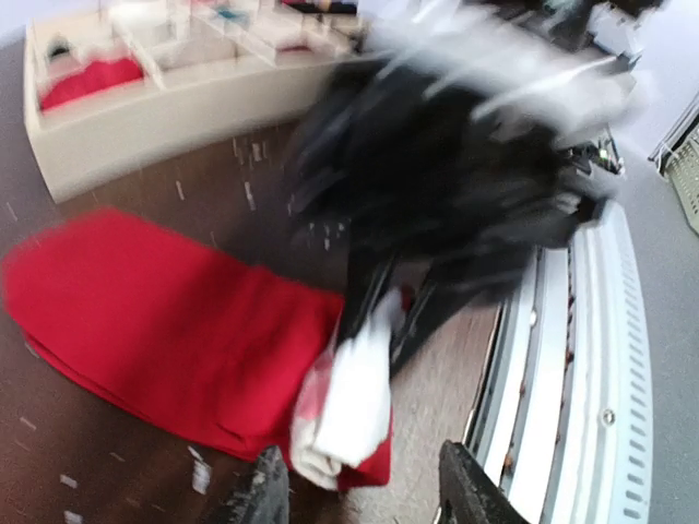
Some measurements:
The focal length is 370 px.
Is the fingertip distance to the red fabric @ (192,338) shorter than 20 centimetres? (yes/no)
yes
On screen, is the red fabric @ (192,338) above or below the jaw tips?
above
